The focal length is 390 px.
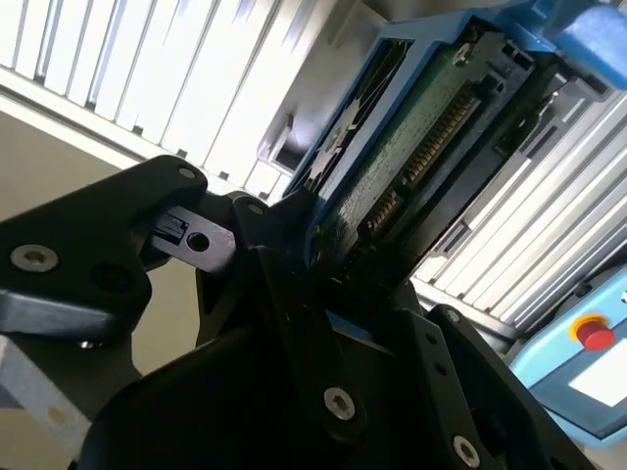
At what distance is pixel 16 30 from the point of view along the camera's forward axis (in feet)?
0.953

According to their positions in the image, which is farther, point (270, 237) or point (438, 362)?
point (270, 237)

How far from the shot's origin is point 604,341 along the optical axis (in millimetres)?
376

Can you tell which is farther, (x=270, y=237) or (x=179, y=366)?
(x=270, y=237)

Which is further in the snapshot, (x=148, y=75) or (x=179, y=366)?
(x=148, y=75)

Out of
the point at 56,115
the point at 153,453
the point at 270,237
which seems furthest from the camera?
the point at 56,115

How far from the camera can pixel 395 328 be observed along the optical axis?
0.099 metres

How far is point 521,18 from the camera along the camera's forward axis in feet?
0.281

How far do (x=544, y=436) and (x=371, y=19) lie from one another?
10.76 inches

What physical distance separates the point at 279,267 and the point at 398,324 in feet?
0.114

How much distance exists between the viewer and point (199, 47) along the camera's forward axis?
29.8 centimetres

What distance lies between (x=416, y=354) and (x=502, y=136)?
54mm

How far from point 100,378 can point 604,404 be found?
0.580m

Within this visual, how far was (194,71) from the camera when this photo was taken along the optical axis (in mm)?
306

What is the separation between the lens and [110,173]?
0.347 meters

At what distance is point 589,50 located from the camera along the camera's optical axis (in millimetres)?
73

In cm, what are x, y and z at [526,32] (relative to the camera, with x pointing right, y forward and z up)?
(4.8, 8.6, 4.6)

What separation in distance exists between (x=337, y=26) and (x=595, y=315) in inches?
14.50

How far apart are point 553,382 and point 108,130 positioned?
1.729ft

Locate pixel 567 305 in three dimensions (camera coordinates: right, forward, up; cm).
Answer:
(26.6, 40.2, -7.1)

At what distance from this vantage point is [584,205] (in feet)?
1.213

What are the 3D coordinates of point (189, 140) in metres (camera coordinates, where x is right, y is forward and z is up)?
(-0.108, 0.333, 0.085)

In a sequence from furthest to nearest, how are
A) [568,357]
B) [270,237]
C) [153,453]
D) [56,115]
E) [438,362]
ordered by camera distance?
[568,357]
[56,115]
[270,237]
[438,362]
[153,453]
